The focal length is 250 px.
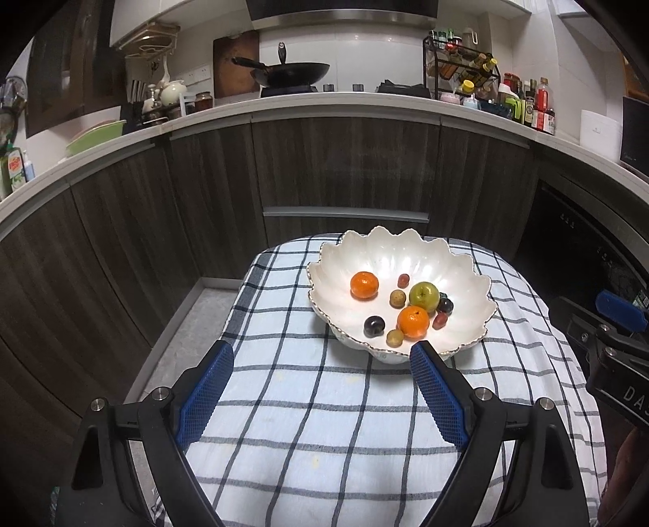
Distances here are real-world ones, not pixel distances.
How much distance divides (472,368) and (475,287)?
5.20 inches

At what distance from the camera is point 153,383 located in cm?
73.7

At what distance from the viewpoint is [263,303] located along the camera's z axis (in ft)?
1.302

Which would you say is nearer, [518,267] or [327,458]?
[327,458]

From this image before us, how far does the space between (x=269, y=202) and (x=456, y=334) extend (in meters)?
0.730

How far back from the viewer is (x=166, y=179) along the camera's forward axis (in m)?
0.774

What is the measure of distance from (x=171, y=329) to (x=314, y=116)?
0.969 metres

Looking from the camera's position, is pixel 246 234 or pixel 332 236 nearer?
pixel 332 236

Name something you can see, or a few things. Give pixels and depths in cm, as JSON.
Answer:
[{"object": "checked cloth", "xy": [308, 425], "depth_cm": 24.2}, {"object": "wok", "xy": [290, 73], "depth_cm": 68.7}, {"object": "green apple", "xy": [424, 294], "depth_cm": 33.9}, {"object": "white scalloped bowl", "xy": [463, 264], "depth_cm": 38.2}]

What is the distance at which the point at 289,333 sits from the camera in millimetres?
348

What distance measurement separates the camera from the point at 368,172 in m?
0.730

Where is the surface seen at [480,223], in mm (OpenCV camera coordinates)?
(580, -193, 763)

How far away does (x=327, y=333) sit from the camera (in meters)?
0.347

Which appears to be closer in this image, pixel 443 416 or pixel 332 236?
pixel 443 416

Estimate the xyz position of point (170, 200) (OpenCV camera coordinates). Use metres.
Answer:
(-0.598, -0.302, 0.819)

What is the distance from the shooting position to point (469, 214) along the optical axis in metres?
0.752

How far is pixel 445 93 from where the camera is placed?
68.7 cm

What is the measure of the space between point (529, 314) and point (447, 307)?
0.616 feet
